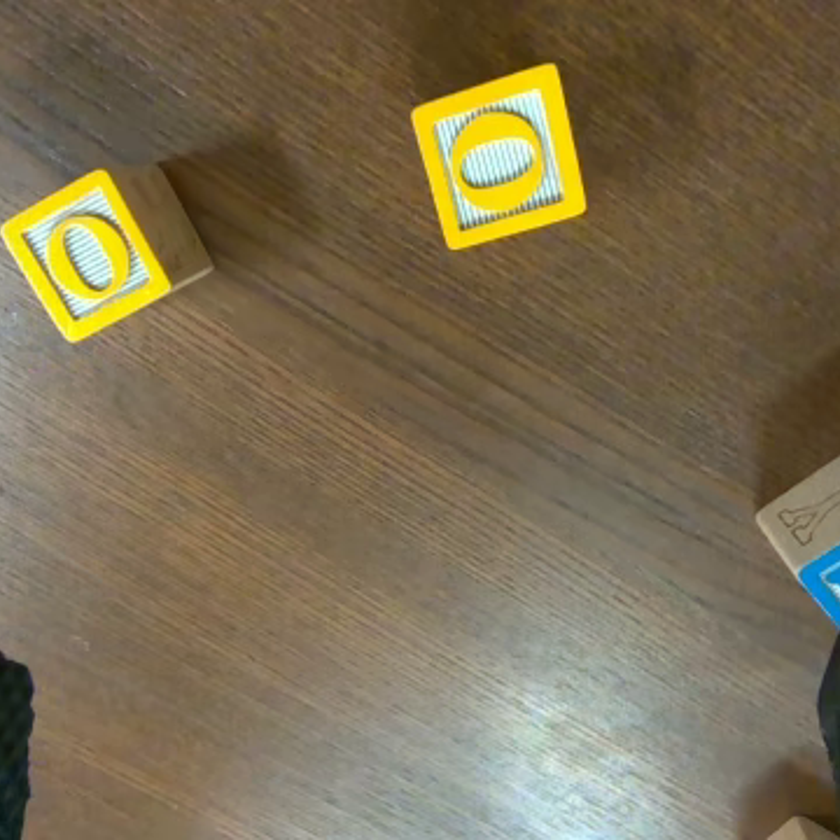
- For 'the gripper does not have the yellow-edged block at 103,243 on its ___ side' to be inaccurate in the camera view, which word goes in the blank, left or right?
- left
- If this image were projected onto a thin translucent screen, which side of the yellow-edged block at 103,243 would the yellow block at 491,129 seem to be on, left or right, to someone standing behind the screen?
- left
